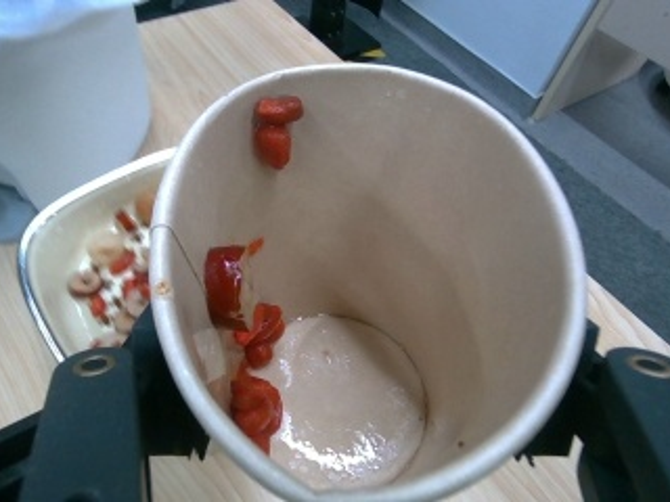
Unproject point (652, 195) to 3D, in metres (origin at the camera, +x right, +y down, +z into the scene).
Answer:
(0.932, -0.164, 1.399)

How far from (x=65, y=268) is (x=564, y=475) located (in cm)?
33.9

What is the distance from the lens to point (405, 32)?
177.1 centimetres

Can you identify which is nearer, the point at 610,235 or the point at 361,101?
the point at 361,101

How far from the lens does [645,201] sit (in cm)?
137.9

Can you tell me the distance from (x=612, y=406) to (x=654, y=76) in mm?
2185

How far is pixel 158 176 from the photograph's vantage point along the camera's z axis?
0.851 ft

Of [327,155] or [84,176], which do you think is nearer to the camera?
[327,155]

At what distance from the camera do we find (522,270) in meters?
0.091

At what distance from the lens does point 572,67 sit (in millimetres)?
1406

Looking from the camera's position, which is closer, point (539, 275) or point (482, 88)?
point (539, 275)

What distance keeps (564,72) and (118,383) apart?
1613mm

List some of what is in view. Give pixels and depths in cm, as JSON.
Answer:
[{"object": "cup", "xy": [386, 260], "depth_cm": 15.7}]

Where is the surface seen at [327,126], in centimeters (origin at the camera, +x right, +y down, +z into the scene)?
(-0.2, -3.1, 11.4)

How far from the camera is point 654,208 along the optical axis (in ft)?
4.488

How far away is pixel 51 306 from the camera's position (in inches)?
8.40

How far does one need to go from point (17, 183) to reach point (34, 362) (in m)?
0.140

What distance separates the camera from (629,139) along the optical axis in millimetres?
1545
